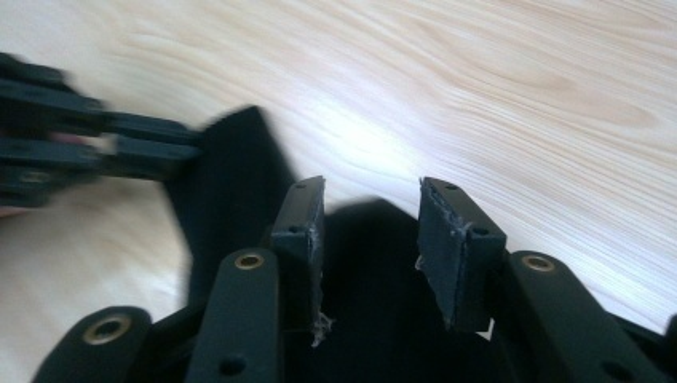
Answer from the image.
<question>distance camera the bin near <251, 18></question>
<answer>not in view</answer>
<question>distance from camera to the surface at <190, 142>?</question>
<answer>approx. 7.9 inches</answer>
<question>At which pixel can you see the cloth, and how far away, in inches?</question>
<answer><232, 184>, 7.7 inches</answer>
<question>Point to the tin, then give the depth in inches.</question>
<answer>can't see any tin</answer>
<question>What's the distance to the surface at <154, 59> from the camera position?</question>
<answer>approx. 9.9 inches</answer>
